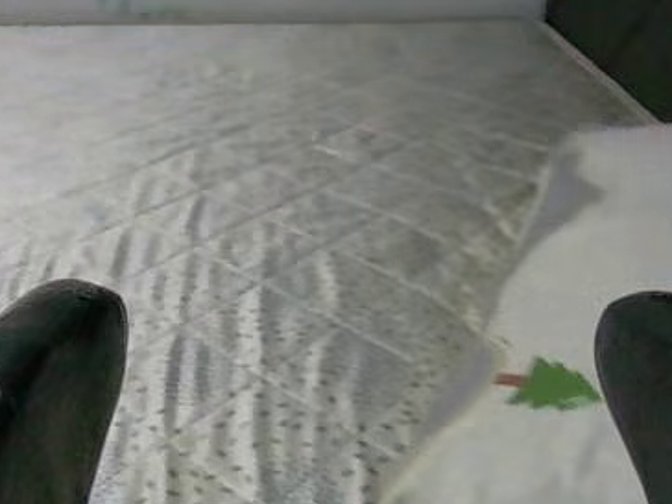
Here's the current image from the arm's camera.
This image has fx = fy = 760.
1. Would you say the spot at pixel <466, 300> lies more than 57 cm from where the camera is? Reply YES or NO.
YES
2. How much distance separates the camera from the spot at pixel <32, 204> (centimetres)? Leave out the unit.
84.5
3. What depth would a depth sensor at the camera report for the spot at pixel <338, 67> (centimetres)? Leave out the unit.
124.6
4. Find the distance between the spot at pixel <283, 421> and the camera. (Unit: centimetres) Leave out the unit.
57.2
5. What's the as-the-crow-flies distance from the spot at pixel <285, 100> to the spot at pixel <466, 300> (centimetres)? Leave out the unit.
52.3
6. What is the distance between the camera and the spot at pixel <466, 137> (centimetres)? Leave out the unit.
102.3
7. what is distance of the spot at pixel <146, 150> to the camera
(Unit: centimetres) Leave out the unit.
96.7
